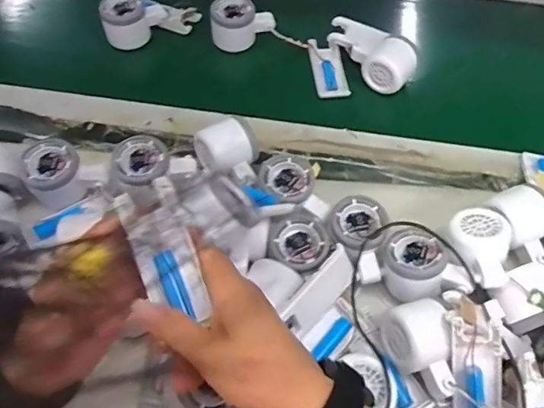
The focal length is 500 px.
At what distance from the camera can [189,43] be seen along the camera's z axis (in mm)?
697

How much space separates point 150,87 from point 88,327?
44.0cm

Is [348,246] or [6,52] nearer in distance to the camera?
[348,246]

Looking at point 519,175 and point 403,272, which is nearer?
point 403,272

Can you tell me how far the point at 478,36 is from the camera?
0.73m

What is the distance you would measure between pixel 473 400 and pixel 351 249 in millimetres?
163

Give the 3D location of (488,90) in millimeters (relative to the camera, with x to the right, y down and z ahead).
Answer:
(318, -166, 729)

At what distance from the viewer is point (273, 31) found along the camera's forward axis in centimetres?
67.7

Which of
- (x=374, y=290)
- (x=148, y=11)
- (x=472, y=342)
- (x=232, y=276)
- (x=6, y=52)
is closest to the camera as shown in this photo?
(x=232, y=276)

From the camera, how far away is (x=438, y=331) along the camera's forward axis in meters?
0.43

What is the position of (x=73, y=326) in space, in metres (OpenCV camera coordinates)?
(-0.143, 0.089, 0.359)

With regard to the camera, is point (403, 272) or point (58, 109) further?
point (58, 109)

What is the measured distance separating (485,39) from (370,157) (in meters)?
0.31

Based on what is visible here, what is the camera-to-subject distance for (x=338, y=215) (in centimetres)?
49.5

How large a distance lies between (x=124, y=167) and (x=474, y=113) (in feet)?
1.68

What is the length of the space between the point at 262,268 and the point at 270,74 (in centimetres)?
35.2

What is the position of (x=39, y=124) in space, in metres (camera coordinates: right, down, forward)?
(-0.281, -0.096, 0.600)

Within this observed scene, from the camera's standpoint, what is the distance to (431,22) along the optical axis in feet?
2.43

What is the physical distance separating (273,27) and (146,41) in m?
0.18

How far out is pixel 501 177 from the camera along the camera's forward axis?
582 millimetres

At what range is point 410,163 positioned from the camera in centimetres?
58.8

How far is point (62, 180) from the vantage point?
50.0cm

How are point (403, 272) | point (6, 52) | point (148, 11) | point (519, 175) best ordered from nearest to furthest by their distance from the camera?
point (403, 272) → point (519, 175) → point (148, 11) → point (6, 52)
